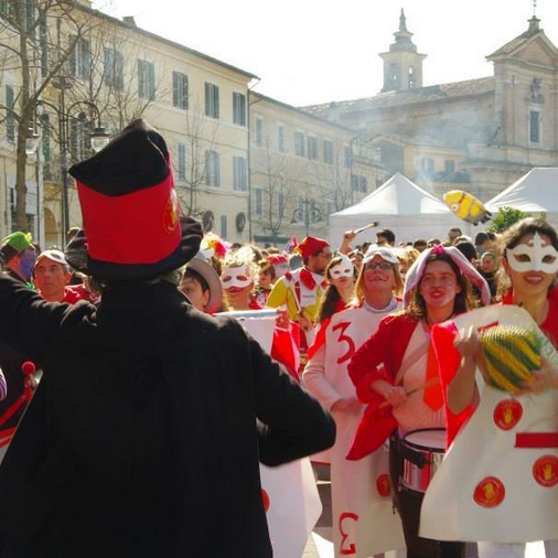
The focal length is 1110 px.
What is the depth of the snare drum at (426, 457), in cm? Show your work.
Edges: (423, 430), (423, 493)
Real size ≈ 29.7 cm
Size in pixels = 493 − 430 = 63 px
Distance = focal length × real size ÷ size in pixels = 1110 × 29.7 ÷ 63 = 523.3 cm
